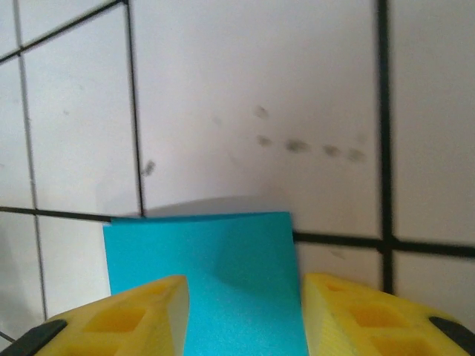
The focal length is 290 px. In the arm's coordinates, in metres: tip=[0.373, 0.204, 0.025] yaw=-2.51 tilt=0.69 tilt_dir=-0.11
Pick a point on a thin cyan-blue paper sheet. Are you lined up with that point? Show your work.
Thin cyan-blue paper sheet: pixel (236, 261)
Where the gripper would land if it went straight down: (259, 278)
Error right in the picture: about -0.009 m
Error up in the picture: about 0.005 m
Picture right, in the arm's axes = (cos(yaw), sin(yaw)) = (cos(-2.51), sin(-2.51)) = (-0.807, -0.590)
Picture up, in the arm's axes = (-sin(yaw), cos(yaw)) = (0.590, -0.807)
Move = error right * picture right + error up * picture up = -0.009 * (-0.807, -0.590) + 0.005 * (0.590, -0.807) = (0.010, 0.001) m
Target = tip + move = (0.373, 0.204) + (0.010, 0.001) = (0.383, 0.205) m
Distance to move = sqrt(0.010^2 + 0.001^2) = 0.010 m
Lined up (within 0.02 m)? 0.010 < 0.02, so yes
